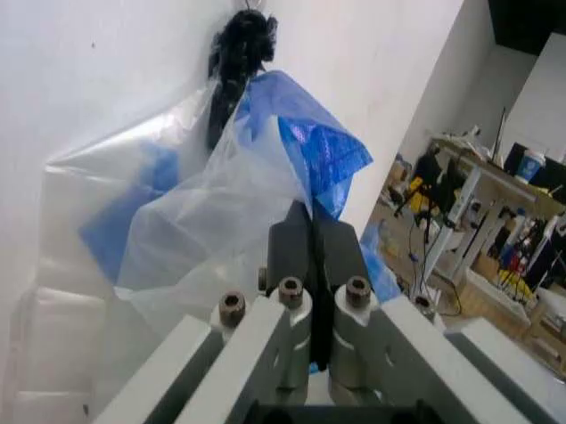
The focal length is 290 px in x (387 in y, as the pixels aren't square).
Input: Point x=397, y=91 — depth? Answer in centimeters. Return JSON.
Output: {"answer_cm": 58.2}
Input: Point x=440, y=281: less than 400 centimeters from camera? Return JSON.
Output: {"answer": true}
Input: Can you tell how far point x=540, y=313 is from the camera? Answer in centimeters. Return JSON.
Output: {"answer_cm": 205.5}
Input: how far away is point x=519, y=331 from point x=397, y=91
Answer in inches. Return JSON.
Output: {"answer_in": 82.3}
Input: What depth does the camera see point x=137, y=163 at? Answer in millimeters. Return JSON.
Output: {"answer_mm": 271}
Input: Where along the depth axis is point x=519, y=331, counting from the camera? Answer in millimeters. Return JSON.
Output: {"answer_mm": 1944}
